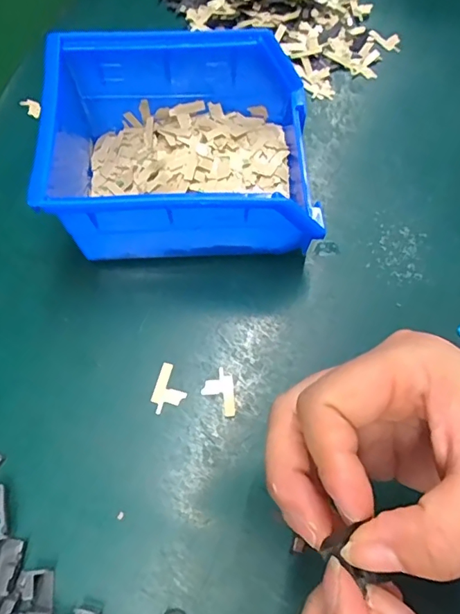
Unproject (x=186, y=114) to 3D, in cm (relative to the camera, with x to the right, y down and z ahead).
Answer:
(-2.6, -11.5, 28.6)

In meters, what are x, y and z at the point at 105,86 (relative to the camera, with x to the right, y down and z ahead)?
(-0.071, -0.125, 0.273)

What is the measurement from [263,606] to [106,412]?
117mm

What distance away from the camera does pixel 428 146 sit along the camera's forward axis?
32.0 cm

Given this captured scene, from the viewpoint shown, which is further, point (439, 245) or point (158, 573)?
point (439, 245)

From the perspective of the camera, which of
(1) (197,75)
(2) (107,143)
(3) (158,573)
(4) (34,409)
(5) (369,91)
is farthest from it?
(5) (369,91)

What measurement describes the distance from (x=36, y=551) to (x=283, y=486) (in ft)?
0.456

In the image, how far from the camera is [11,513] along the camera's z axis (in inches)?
9.00

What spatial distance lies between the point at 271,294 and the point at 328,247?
0.047 m

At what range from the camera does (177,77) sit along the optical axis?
269 mm

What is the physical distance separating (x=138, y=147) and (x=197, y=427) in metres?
0.170

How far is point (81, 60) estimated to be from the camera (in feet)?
0.843

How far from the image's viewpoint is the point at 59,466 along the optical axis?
0.236m

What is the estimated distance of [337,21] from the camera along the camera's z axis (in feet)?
1.158

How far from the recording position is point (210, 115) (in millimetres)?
288

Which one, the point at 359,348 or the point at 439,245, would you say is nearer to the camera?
the point at 359,348

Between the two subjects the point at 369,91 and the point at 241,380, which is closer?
the point at 241,380

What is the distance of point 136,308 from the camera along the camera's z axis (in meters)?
0.267

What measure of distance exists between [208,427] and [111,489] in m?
0.056

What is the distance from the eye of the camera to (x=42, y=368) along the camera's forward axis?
25.4 cm

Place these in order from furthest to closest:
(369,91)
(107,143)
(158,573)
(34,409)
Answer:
(369,91)
(107,143)
(34,409)
(158,573)

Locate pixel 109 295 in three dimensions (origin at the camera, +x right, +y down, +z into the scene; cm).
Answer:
(-6.9, -0.6, 27.1)

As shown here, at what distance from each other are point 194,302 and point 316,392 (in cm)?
12.9
